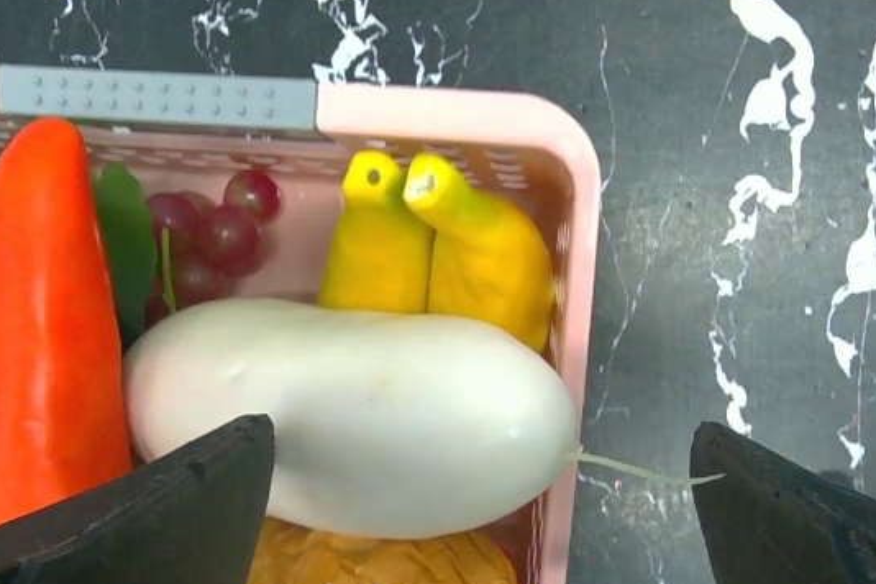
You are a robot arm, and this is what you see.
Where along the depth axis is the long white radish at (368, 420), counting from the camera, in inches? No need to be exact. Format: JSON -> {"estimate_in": 6}
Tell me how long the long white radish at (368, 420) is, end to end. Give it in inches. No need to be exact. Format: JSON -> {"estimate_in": 4}
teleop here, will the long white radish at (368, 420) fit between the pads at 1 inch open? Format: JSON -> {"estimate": false}
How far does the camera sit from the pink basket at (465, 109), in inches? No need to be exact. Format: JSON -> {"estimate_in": 6}
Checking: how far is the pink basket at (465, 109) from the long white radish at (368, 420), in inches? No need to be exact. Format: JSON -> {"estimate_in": 3}
